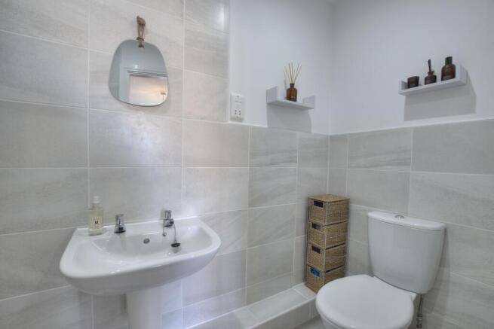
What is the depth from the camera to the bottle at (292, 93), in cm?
136.5
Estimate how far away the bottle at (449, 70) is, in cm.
99.9
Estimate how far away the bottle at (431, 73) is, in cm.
104.7
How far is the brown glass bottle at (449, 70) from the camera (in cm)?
99.9
